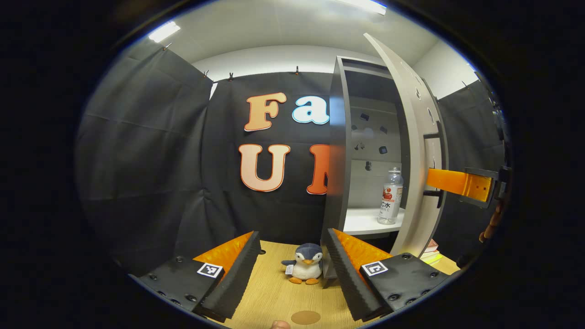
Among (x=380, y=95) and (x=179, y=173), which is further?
(x=179, y=173)

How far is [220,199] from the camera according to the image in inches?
33.20

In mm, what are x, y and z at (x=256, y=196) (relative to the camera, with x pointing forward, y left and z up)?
(813, 204, -196)

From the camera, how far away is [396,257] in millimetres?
61

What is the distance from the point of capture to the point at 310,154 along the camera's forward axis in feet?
2.586

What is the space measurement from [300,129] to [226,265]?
0.818 meters

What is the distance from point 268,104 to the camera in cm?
86.0

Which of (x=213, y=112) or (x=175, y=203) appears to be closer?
(x=175, y=203)

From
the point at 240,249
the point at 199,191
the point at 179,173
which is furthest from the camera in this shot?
the point at 199,191

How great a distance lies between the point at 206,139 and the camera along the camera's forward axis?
84.2 centimetres

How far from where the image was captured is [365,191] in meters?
0.581

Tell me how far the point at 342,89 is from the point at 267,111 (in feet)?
1.984

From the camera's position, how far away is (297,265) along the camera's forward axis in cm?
42.5

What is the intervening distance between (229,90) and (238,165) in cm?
66.0

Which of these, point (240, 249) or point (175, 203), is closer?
point (240, 249)

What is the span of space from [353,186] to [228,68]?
138.8cm

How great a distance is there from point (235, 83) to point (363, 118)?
37.40 inches

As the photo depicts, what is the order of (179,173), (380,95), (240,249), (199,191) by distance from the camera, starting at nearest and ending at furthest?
(240,249) < (380,95) < (179,173) < (199,191)

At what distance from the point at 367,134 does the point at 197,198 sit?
103.1 cm

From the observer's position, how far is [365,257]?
0.077 metres

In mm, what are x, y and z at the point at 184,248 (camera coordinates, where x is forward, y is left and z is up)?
(538, 609, -528)

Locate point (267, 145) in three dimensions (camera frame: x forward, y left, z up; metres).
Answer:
(0.829, 0.141, 0.138)

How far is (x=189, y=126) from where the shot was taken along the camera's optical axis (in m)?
0.723
